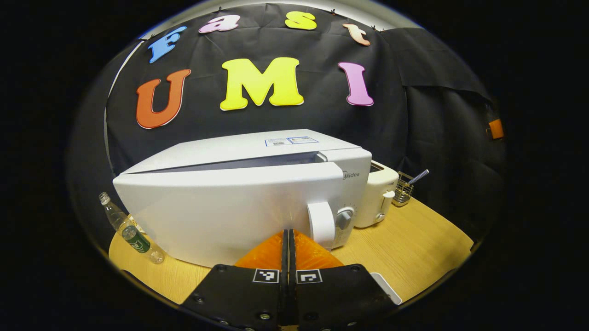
Q1. Say which is more distant from the camera: pixel (230,212) or the toaster at (379,198).
A1. The toaster at (379,198).

Q2. Say which is more distant from the camera: the microwave oven at (239,193) or pixel (256,88).
A2. Pixel (256,88).

Q3. Say which is more distant from the camera: pixel (335,63) or the door at (216,216).
A3. Pixel (335,63).

Q4. Say which is more distant from the camera: pixel (379,180) or pixel (237,110).
A4. Pixel (237,110).

Q5. From this vantage point, how far off is pixel (264,233)?
A5. 15 cm.

